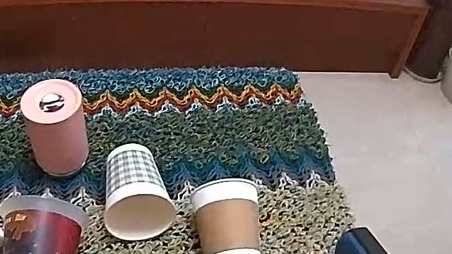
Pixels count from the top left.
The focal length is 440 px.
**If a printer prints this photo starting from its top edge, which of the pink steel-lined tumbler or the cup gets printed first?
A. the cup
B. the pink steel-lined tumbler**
B

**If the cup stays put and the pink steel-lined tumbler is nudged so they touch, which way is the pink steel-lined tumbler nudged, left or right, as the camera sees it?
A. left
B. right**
B

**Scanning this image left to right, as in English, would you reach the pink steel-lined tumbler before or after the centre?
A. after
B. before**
B

